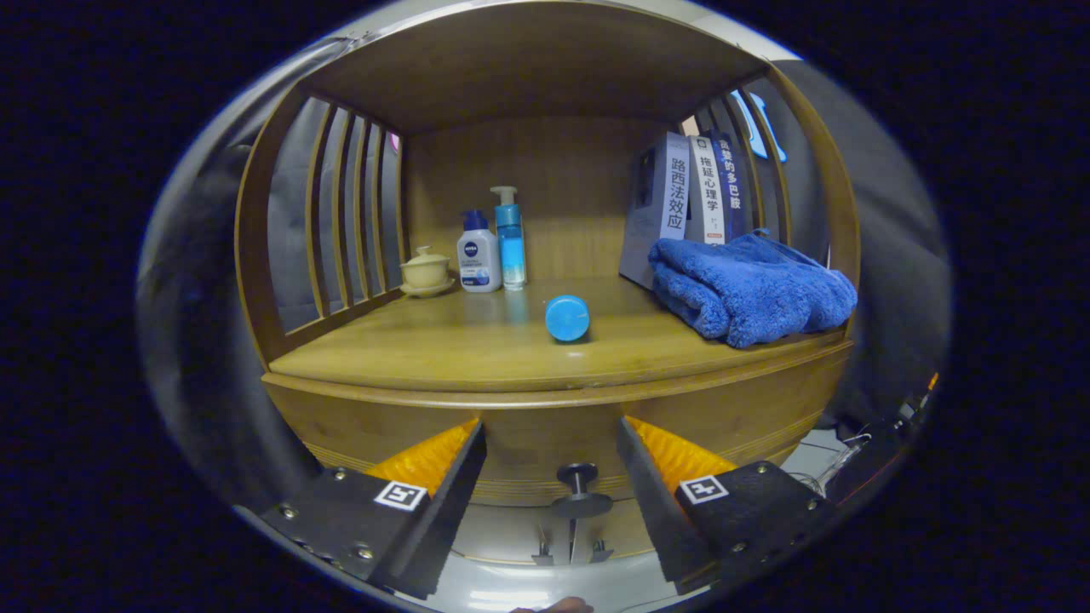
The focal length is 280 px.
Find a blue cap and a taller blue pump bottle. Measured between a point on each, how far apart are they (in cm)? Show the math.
Blue cap: pixel (565, 312), depth ≈ 19.9 cm
Taller blue pump bottle: pixel (508, 220), depth ≈ 38.5 cm
Offset in the image plane ≈ 17.7 cm
Depth offset = 38.5 - 19.9 = 18.6 cm
Straight-line distance = sqrt(offset in the image plane^2 + depth offset^2) = sqrt(17.7^2 + 18.6^2) = 25.7 cm
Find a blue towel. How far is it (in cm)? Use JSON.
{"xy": [747, 290], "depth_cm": 15.2}
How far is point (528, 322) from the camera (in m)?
0.256
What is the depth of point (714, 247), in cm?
25.7
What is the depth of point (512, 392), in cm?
15.2
